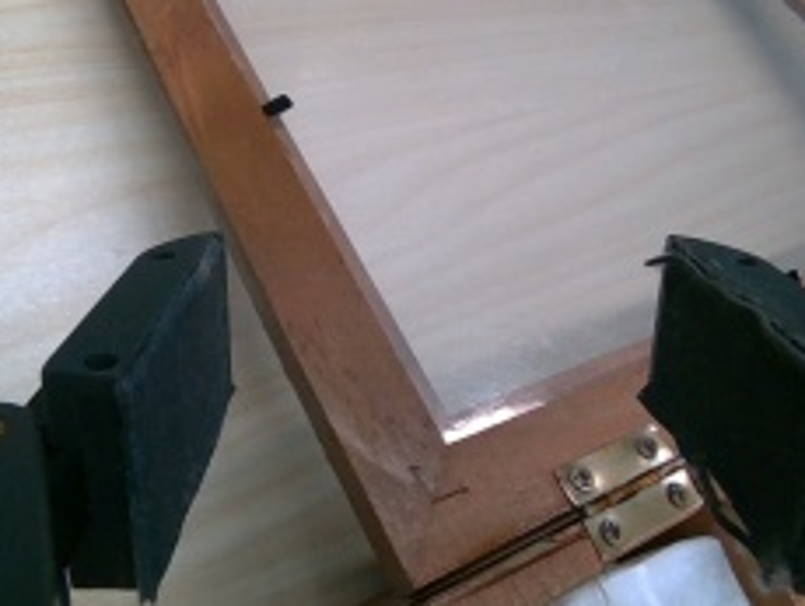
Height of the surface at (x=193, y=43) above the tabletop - 2.7 centimeters
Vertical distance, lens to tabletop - 15.9 centimeters
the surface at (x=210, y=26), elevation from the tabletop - 2.6 centimeters
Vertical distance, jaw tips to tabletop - 6.5 centimeters
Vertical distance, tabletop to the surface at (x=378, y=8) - 0.0 centimeters
